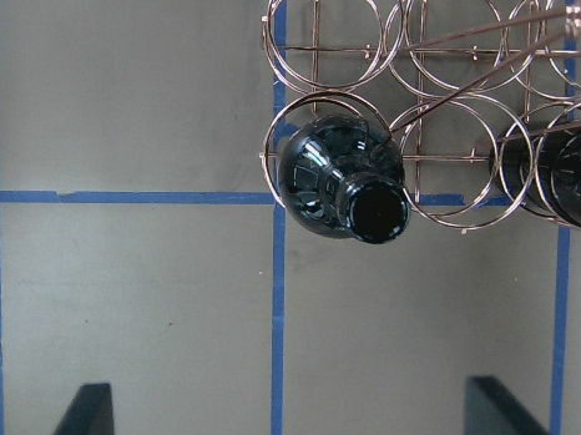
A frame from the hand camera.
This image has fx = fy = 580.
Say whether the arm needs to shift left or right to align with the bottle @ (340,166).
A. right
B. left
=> A. right
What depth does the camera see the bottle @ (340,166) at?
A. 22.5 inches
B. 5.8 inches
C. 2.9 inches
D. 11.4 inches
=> D. 11.4 inches
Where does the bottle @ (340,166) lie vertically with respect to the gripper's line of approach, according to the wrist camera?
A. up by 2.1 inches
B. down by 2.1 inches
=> A. up by 2.1 inches
